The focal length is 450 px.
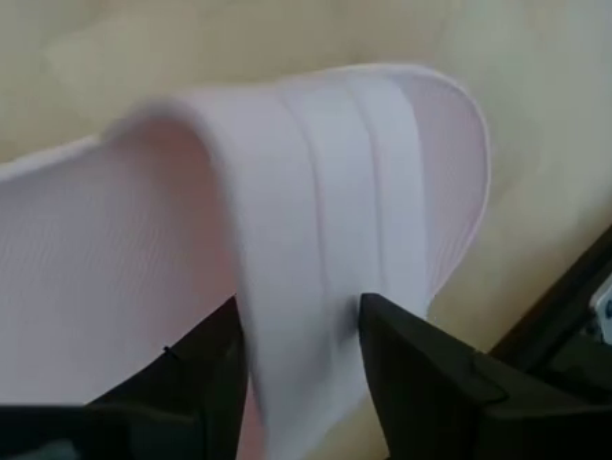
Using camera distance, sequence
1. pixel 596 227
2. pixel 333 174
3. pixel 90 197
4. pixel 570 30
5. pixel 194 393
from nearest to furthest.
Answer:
1. pixel 194 393
2. pixel 333 174
3. pixel 90 197
4. pixel 570 30
5. pixel 596 227

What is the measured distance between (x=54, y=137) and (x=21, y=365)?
6.9 centimetres

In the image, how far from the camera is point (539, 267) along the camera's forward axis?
0.855 feet

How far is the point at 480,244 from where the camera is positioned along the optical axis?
0.231 metres

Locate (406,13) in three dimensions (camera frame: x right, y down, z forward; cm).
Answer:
(4.0, -8.9, 18.8)

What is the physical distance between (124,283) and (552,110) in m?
0.232

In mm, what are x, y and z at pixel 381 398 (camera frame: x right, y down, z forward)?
(15, 34, 92)

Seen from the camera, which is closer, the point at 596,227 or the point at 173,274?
the point at 173,274

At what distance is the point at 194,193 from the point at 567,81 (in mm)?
216

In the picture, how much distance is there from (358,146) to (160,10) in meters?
0.079

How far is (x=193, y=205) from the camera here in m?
0.145

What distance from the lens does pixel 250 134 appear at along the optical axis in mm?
97

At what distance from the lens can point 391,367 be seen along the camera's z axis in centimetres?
8.6

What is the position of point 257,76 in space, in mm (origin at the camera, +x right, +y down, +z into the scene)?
(-17, -54, 156)

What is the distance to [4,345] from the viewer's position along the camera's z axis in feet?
0.400

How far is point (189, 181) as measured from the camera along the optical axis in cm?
14.3

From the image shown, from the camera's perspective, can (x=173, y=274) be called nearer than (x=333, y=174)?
No

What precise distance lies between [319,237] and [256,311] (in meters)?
0.023

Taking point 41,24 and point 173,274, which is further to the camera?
point 173,274

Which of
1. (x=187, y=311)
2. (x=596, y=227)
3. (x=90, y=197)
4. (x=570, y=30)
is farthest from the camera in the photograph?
(x=596, y=227)

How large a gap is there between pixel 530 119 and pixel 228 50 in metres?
0.166

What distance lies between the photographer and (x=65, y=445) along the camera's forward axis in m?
0.034

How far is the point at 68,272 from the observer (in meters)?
0.129
